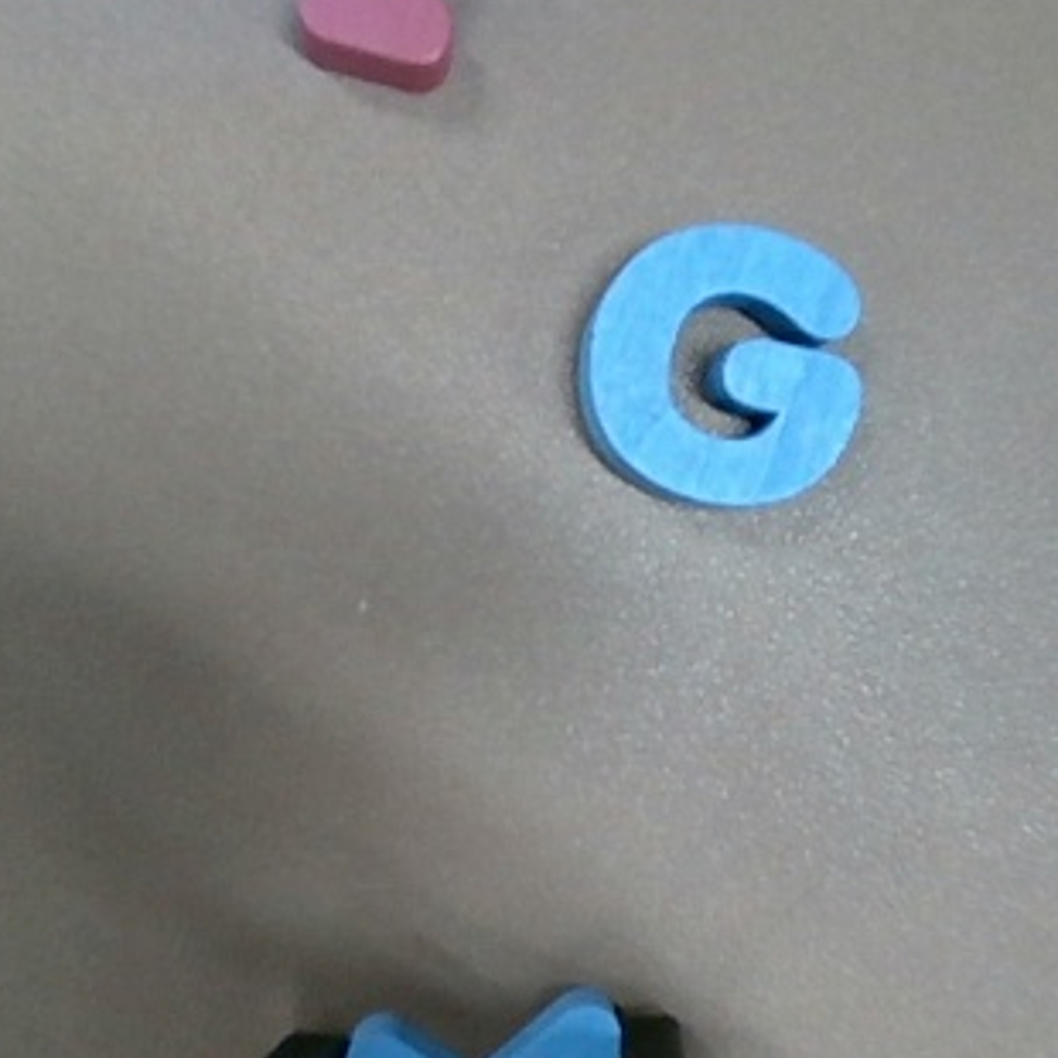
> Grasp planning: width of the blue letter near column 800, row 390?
Approximately 30 millimetres.
